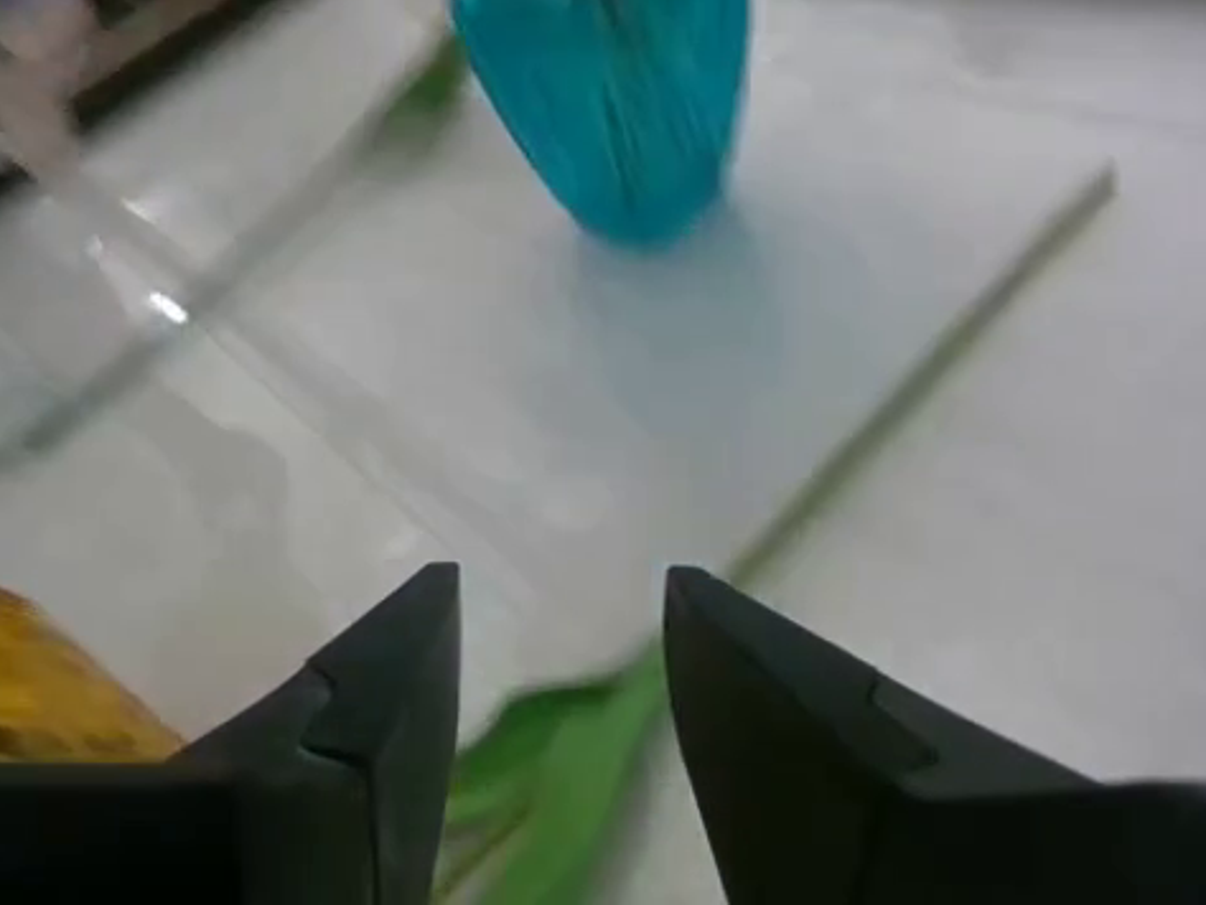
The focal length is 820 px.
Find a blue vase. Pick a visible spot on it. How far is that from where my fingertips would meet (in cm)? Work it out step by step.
Where the fingertips would meet: at (570, 590), depth ≈ 10.9 cm
Blue vase: at (606, 64), depth ≈ 23.5 cm
Forward = object depth - fingertip depth = 23.5 - 10.9 = 12.6 cm
Right of the fingertips ≈ 2.3 cm
Down from the fingertips ≈ -13.0 cm
Total distance = √(forward² + right² + down²) = √(12.6² + 2.3² + (-13.0)²) = 18.2 cm
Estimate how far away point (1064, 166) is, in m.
0.240
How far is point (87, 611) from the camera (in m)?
0.263
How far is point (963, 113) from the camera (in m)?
0.272
